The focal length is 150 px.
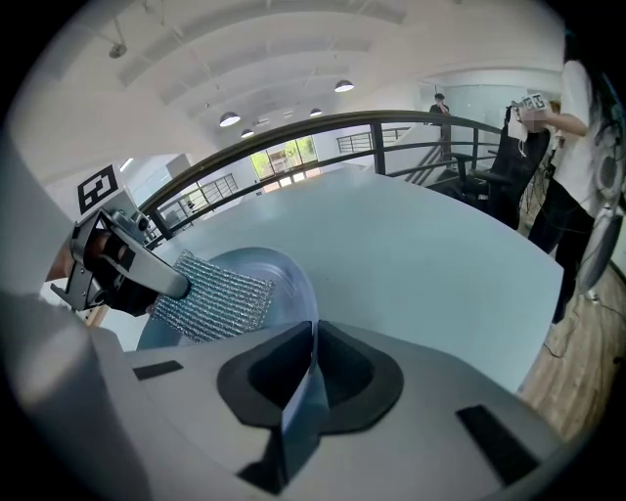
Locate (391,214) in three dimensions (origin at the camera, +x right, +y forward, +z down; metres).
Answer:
(0.147, 0.256, -0.065)

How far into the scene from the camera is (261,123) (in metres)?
4.421

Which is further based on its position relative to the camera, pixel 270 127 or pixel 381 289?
pixel 270 127

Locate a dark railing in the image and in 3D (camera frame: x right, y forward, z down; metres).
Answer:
(352, 121), at (0.209, 0.636, -0.689)

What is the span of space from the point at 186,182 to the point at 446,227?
40.76 inches

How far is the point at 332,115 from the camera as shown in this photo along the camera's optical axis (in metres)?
0.613

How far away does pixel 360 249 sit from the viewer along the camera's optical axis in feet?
0.697

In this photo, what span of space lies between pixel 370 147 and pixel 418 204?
18.884 ft

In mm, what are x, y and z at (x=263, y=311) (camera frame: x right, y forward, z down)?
(-53, 144, 66)

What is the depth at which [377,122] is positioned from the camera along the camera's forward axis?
2.136 ft

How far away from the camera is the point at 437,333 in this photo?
0.100 meters

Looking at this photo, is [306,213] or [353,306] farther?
[306,213]

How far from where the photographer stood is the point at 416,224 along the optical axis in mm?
218

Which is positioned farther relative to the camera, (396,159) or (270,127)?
(270,127)

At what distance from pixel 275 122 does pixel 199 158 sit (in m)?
3.100

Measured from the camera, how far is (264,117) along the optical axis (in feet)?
13.967

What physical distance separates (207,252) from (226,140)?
6.636m

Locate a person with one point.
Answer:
[563, 126]

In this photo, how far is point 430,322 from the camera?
4.31 inches
